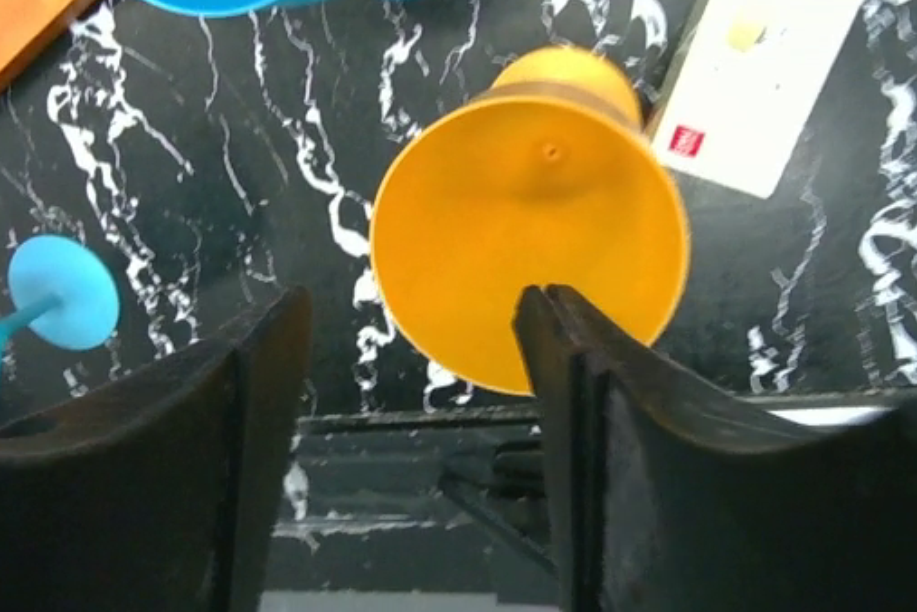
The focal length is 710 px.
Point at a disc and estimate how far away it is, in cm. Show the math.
Location: (56, 267)
Edge pixels: (18, 247), (108, 337)
Size in pixels = √((108 − 18)² + (337 − 247)²) = 127 px
Real size ≈ 7.5 cm
Depth = focal length × real size ÷ size in pixels = 710 × 7.5 ÷ 127 = 41.9 cm
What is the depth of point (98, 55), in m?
0.374
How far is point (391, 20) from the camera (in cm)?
33.8
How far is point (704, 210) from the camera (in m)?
0.338
